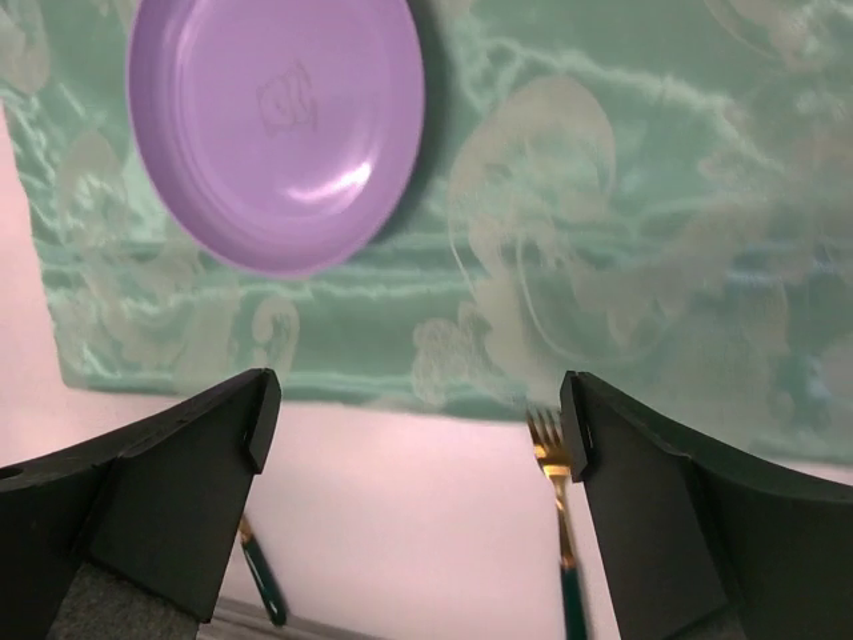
<question>If the gripper sweeps from the far right of the camera view to the far left, does it pass the dark green handle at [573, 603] before or after passing its current position?
A: before B: after</question>
<answer>A</answer>
<question>Nudging the dark green handle so it sits further from the image's vertical centre line means moving it which way, left or right?
A: left B: right</question>
<answer>B</answer>
